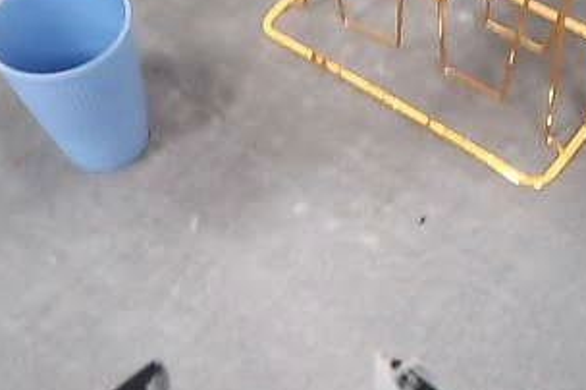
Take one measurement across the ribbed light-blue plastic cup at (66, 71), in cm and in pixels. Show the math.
Physical span ~ 7.1 cm
Edge pixels: (9, 82), (138, 59)
Span in pixels = sqrt((138 - 9)**2 + (82 - 59)**2) = 131 px
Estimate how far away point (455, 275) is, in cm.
49.7
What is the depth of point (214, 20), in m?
0.614
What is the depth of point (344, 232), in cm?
51.8
